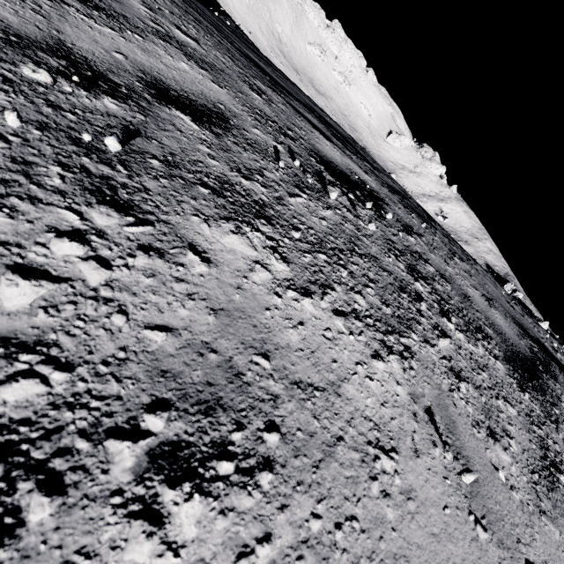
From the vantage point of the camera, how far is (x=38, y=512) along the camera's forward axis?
15.6 inches

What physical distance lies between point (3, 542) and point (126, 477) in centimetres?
15

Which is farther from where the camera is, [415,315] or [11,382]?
[415,315]

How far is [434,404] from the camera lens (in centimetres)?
109

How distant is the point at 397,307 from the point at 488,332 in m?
1.42

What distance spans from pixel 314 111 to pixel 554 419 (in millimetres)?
4501

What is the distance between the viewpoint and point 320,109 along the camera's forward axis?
19.8 feet

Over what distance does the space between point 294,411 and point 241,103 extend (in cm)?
187

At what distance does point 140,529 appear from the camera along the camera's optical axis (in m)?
0.45

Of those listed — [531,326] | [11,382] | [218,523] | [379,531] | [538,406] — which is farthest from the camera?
[531,326]

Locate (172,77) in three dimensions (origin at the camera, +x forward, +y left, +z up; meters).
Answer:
(1.43, 0.55, 1.04)

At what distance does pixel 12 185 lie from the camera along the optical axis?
64 cm

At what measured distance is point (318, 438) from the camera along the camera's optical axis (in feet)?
2.35

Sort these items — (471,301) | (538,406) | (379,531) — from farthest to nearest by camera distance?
(471,301) → (538,406) → (379,531)

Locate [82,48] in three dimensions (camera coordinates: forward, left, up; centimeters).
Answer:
(112, 79, 92)

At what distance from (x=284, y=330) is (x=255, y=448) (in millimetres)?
335

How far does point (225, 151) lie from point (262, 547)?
136cm

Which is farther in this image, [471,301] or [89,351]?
[471,301]

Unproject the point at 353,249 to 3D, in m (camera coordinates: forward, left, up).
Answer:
(1.53, -0.39, 0.17)

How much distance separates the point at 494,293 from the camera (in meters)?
3.74

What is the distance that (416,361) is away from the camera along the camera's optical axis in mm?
1209

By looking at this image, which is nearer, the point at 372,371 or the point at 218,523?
the point at 218,523

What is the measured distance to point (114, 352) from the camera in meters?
0.57
